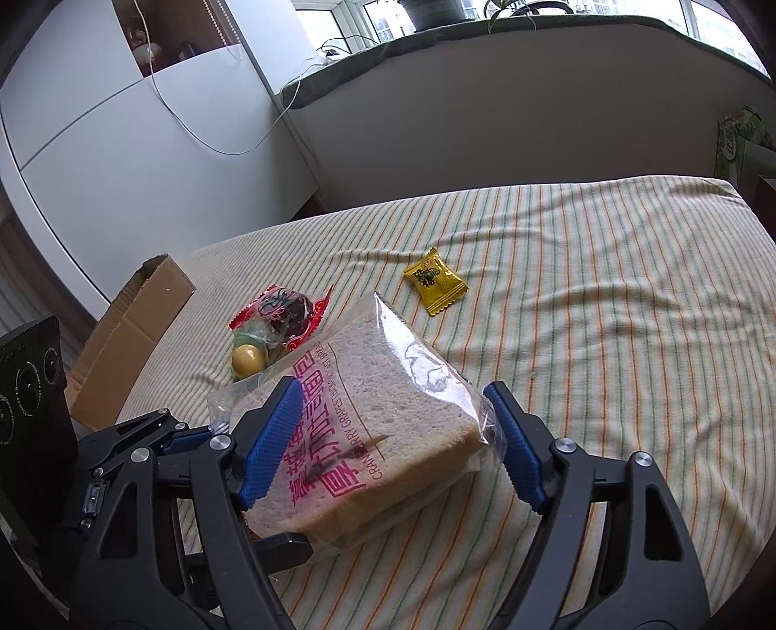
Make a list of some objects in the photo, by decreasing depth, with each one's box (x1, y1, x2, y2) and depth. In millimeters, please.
- red snack packet: [228, 284, 332, 351]; 185 mm
- yellow candy packet: [404, 248, 468, 316]; 179 mm

